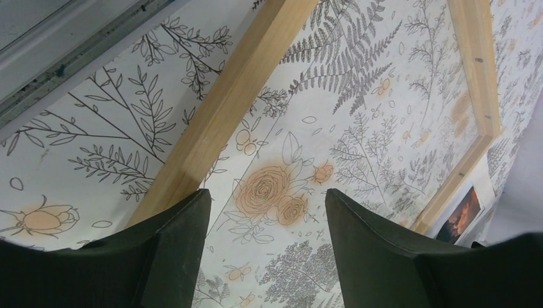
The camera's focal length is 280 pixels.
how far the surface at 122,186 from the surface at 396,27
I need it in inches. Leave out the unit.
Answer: 7.8
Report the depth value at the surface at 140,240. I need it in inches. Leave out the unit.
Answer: 3.0
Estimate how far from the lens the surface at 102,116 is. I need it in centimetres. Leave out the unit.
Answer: 11.4
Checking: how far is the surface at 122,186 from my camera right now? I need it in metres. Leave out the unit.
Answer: 0.132
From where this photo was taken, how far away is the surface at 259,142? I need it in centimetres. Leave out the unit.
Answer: 16.8
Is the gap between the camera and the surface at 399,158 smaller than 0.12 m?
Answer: no
